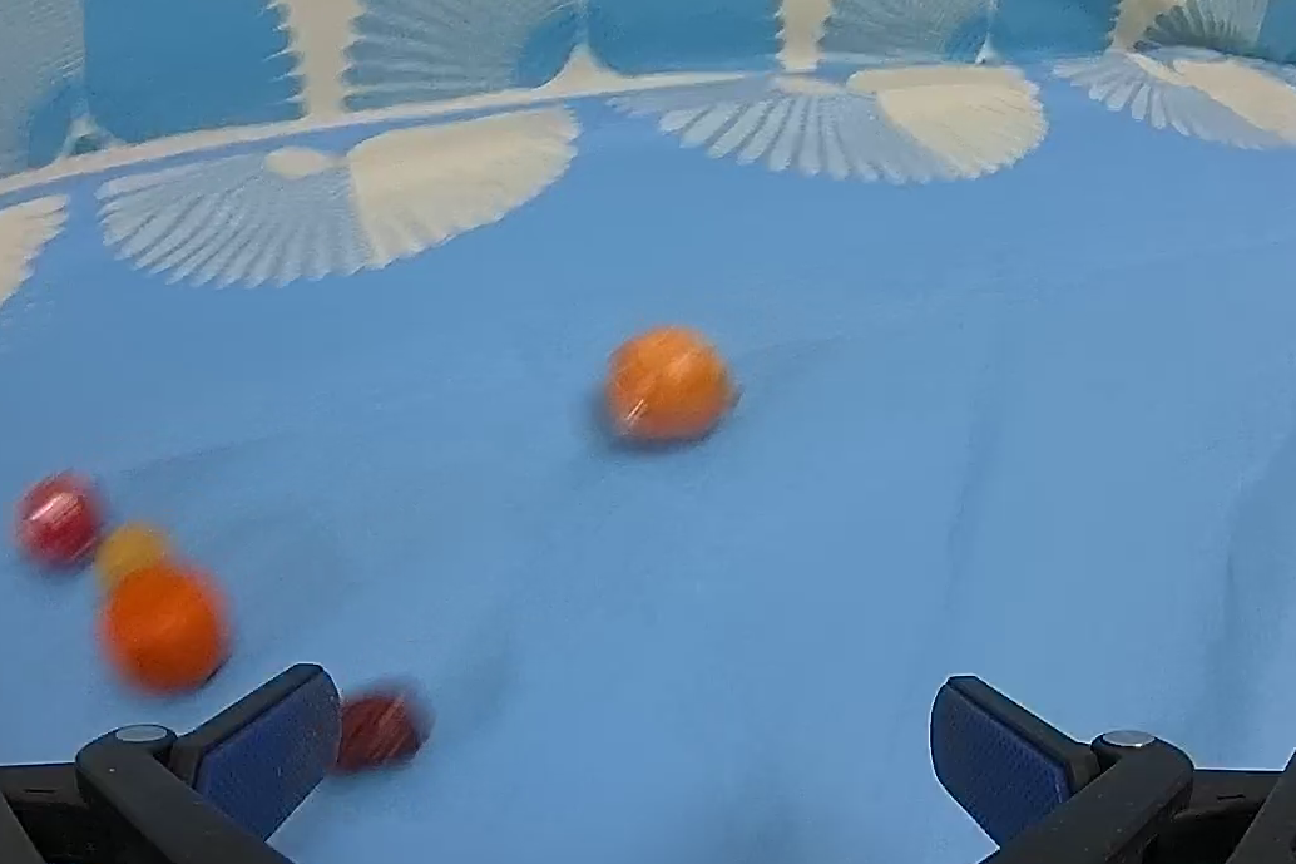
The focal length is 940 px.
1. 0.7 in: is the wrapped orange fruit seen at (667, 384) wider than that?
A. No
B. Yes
B.
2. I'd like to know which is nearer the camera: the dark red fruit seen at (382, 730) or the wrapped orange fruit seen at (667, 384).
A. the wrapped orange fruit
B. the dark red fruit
B.
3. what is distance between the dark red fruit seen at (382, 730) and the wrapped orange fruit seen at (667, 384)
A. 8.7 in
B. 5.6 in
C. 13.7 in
B.
